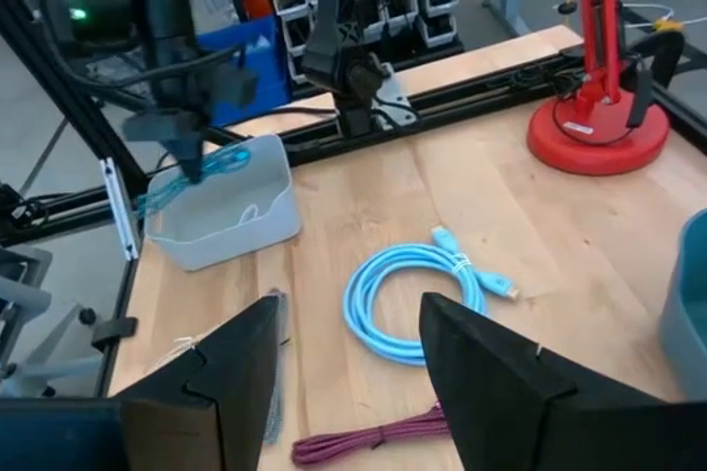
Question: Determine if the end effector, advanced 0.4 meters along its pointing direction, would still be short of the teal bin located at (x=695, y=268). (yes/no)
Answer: no

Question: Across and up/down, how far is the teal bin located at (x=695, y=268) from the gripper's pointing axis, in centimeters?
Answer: right 30.4 centimeters, down 8.7 centimeters

